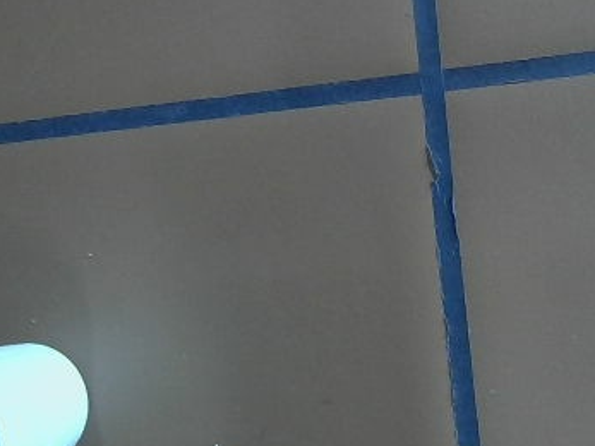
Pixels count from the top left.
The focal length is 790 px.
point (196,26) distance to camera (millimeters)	371
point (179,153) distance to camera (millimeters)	378
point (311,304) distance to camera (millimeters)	368
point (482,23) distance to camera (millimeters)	341
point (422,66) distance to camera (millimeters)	349
